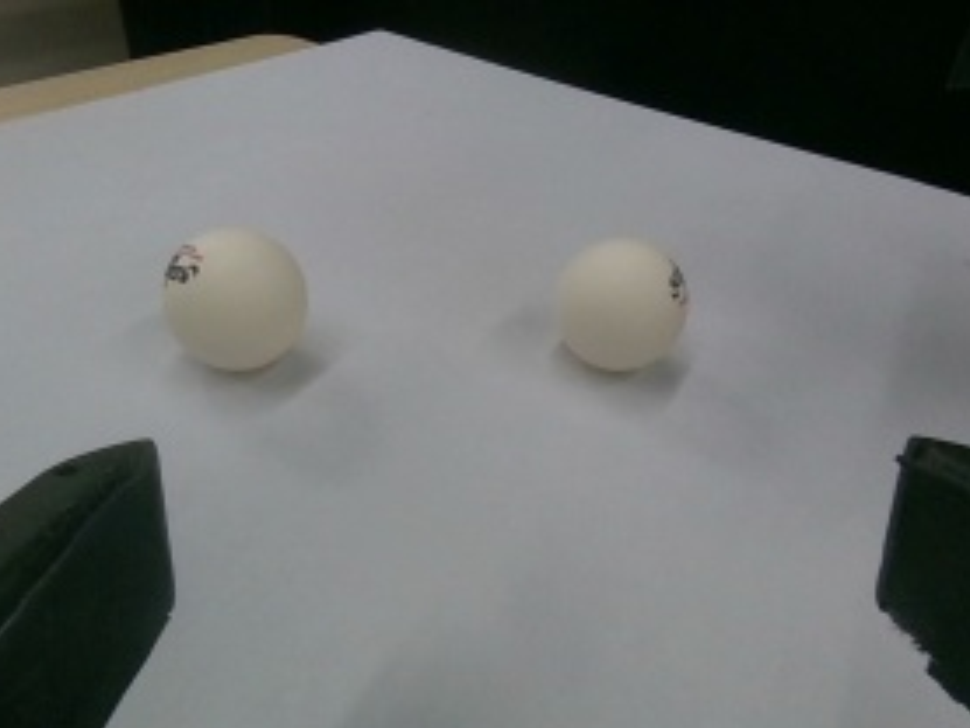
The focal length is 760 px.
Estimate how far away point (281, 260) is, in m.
0.208
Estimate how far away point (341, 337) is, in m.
0.241
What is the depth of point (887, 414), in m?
0.240
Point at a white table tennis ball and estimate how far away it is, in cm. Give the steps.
Location: (621, 288)
Edges: (558, 304), (688, 304)
Apparent size = 688 - 558 = 130 px
Physical size: about 3.7 cm
Depth = focal length * physical size / apparent size = 760 * 3.7 / 130 = 21.6 cm
